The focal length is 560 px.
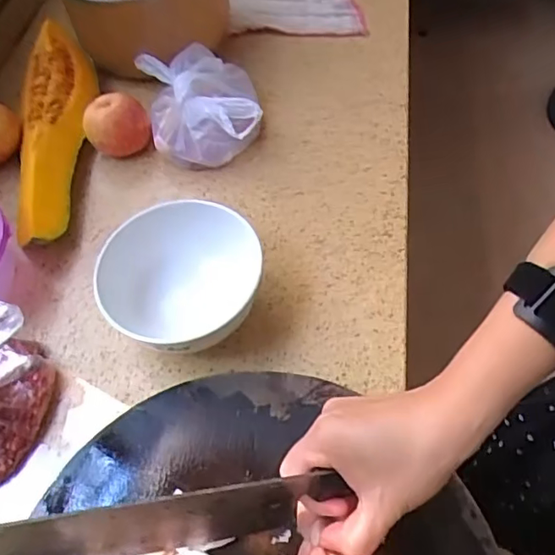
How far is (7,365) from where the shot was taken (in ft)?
1.719

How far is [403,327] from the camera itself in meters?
0.560

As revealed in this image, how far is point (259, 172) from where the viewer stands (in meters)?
0.687

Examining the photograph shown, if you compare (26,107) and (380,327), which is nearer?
(380,327)

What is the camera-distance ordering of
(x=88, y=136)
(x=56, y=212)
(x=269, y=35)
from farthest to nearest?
(x=269, y=35) > (x=88, y=136) > (x=56, y=212)

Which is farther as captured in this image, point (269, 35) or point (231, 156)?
point (269, 35)

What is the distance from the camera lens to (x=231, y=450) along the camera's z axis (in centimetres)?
46.1

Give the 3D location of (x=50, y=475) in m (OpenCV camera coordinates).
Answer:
(-0.203, 0.177, 0.499)

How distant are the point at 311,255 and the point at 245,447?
9.30 inches

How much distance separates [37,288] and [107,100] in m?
0.250

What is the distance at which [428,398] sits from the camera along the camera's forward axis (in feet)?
1.052

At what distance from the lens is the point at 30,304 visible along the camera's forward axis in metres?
0.588

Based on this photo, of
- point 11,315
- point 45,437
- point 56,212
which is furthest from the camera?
point 56,212

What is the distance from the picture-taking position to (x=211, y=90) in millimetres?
690

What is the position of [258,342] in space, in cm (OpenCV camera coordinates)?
(-1.9, 6.5, 56.1)

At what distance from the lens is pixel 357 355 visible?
54.4cm

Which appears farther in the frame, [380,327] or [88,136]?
[88,136]

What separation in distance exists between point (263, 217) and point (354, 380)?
0.223 m

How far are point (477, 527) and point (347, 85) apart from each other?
0.569 metres

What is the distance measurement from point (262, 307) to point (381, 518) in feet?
0.984

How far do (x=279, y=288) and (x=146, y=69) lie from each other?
35.8 cm

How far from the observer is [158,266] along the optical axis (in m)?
0.560

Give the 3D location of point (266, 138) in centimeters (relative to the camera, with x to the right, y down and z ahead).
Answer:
(-1.3, -17.7, 71.0)
